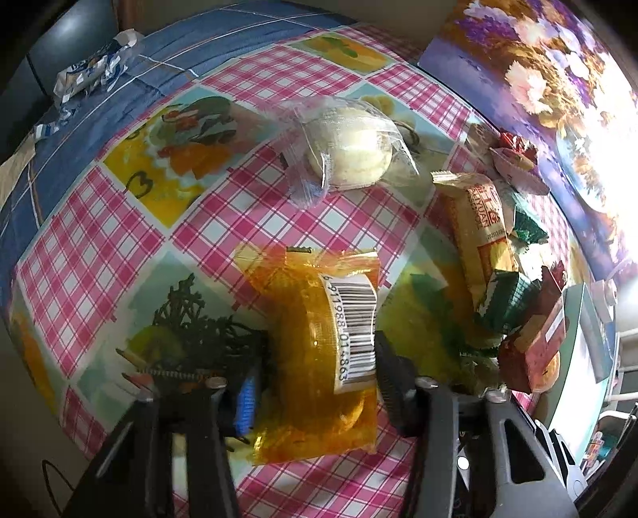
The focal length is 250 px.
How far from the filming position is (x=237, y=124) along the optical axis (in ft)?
0.519

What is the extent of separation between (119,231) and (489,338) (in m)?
0.276

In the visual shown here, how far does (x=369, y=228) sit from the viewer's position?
15.5 cm

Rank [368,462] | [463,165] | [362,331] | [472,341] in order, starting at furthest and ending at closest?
[463,165] → [472,341] → [368,462] → [362,331]

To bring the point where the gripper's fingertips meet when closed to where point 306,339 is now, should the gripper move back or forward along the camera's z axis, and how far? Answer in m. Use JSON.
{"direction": "back", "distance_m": 0.040}

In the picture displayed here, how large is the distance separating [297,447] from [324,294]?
6.9 cm

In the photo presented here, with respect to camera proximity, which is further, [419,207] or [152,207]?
[419,207]

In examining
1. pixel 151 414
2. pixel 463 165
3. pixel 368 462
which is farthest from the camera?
pixel 463 165

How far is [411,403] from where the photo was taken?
68 millimetres

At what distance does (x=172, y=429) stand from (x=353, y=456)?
10.7 cm

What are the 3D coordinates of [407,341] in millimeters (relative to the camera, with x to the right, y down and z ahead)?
(55, 42, 141)

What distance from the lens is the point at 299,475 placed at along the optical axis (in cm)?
10.7

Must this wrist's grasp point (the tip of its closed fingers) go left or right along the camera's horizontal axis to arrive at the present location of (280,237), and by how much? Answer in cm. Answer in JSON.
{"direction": "left", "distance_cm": 2.2}

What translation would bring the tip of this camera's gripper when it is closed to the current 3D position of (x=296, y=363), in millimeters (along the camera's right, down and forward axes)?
(-8, 0, -40)

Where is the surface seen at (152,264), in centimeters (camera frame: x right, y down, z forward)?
(-10.0, -0.6, 12.3)

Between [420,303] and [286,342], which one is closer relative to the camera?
[286,342]

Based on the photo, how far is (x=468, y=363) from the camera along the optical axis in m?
0.141

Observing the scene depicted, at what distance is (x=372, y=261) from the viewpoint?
13.0 centimetres

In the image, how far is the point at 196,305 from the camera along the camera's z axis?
12.3 centimetres

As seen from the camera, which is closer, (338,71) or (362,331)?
(362,331)

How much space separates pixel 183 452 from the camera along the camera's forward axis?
0.098 meters

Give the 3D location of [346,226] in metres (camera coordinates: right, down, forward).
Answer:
(0.018, -0.030, 0.152)

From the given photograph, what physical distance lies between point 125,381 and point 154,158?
0.156 m

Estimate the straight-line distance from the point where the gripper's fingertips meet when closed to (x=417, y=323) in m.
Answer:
0.065

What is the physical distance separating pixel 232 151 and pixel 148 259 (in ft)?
0.305

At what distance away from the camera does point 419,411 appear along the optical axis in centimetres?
6.5

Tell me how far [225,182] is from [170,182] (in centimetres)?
4.1
